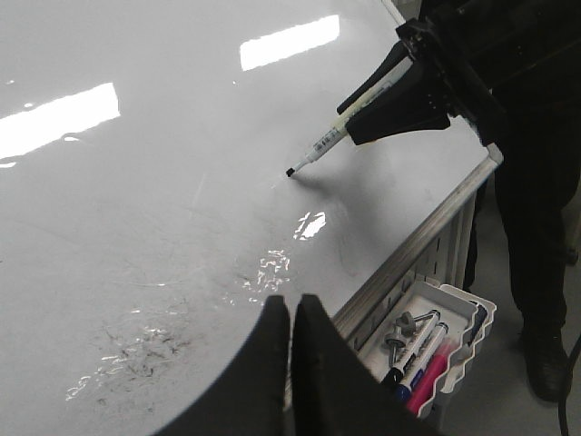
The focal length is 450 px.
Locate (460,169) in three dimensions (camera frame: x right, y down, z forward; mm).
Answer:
(205, -37, 544)

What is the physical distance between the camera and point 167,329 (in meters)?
0.269

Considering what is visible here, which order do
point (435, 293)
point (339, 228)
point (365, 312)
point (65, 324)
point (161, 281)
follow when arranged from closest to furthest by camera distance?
point (65, 324)
point (161, 281)
point (365, 312)
point (339, 228)
point (435, 293)

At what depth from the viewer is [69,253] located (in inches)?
10.00

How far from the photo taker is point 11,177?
25.2cm

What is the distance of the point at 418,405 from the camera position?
456 millimetres

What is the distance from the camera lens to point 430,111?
1.073ft

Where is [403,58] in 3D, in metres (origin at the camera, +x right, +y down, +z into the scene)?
(0.083, -0.105, 0.334)

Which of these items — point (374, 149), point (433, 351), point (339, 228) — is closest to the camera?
point (339, 228)

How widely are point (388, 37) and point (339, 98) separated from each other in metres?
0.163

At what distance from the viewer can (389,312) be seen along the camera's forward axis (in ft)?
1.832

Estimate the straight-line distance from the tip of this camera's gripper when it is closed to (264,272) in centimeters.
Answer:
21.1

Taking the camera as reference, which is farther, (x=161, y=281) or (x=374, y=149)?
(x=374, y=149)

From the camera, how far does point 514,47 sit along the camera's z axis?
0.985 feet

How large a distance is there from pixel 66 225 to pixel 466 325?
1.633 ft

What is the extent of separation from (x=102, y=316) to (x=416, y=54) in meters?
0.267

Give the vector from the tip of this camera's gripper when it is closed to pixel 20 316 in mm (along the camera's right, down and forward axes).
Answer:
(-137, 26, 113)

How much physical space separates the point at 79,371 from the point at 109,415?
2.7 cm

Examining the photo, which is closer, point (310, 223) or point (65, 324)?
point (65, 324)

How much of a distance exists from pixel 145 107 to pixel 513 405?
4.396 ft

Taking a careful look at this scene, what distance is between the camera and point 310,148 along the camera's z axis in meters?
0.363

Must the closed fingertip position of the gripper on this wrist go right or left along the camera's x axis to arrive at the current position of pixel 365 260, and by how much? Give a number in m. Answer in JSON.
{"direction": "right", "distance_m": 0.065}

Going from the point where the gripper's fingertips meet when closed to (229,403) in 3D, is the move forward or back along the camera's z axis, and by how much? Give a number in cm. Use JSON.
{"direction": "back", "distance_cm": 4.9}

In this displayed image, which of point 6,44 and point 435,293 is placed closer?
point 6,44

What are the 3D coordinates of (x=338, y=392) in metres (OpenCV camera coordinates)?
(0.007, 0.031, 0.072)

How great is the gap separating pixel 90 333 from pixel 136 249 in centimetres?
5.5

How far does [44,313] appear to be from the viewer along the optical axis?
236 mm
